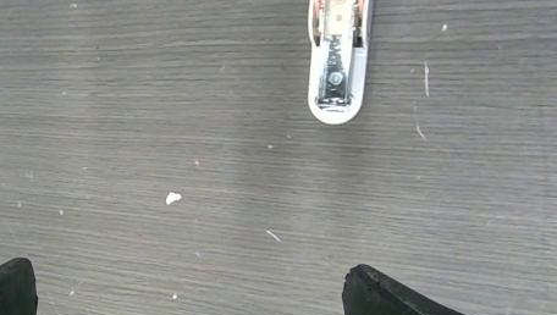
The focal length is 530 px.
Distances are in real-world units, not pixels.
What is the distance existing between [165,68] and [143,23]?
1.15 inches

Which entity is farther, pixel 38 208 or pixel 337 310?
pixel 38 208

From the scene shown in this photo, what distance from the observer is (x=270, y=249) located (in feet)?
0.999

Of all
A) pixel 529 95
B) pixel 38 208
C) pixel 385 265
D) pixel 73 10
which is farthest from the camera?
pixel 38 208

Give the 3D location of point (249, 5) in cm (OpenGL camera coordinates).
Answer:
(-1.7, 8.1, -29.3)

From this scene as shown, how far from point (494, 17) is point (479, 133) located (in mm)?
54

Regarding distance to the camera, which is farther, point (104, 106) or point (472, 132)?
point (104, 106)

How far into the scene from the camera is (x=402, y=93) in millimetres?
281

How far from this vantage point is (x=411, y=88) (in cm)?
28.0

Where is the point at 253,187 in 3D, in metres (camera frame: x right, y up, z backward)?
(-0.015, -0.017, -0.303)

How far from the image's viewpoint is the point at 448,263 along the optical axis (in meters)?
0.284

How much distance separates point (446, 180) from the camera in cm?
28.0

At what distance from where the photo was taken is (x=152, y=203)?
0.318 m

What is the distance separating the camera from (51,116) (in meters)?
0.327

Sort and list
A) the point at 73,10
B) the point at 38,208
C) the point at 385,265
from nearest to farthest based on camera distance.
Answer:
the point at 385,265 → the point at 73,10 → the point at 38,208

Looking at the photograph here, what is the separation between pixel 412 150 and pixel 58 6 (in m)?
0.224

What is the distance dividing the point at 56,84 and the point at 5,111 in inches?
1.80

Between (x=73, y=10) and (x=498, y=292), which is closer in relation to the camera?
(x=498, y=292)

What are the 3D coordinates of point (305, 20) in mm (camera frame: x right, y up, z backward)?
(13, 71, -289)

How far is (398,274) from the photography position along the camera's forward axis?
29.0 centimetres

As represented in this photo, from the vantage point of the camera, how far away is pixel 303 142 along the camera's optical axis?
0.294 m

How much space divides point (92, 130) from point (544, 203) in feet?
0.822

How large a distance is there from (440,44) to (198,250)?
0.562 feet
